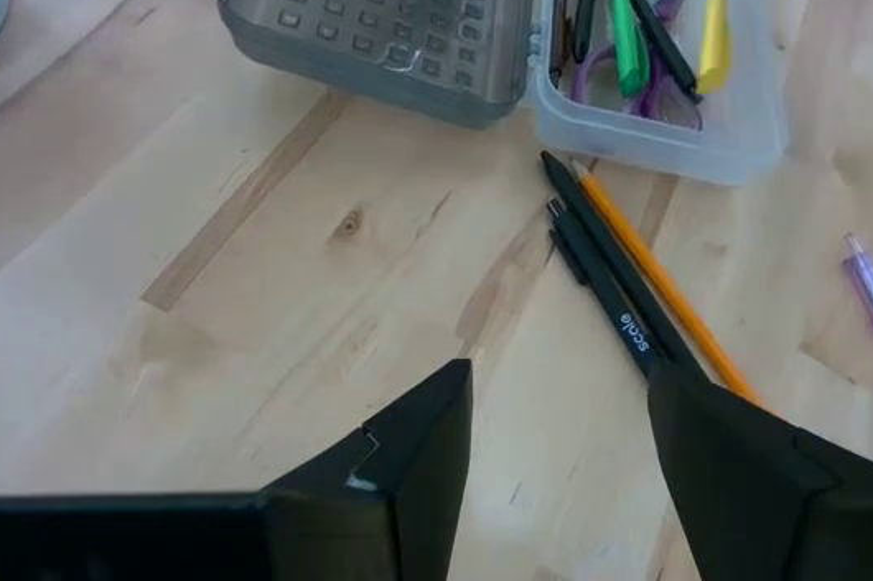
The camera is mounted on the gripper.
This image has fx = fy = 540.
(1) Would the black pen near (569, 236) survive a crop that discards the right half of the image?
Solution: no
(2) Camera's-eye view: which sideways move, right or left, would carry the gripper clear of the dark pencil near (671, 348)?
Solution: left
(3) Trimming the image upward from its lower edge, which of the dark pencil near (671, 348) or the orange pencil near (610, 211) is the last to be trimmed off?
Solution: the orange pencil
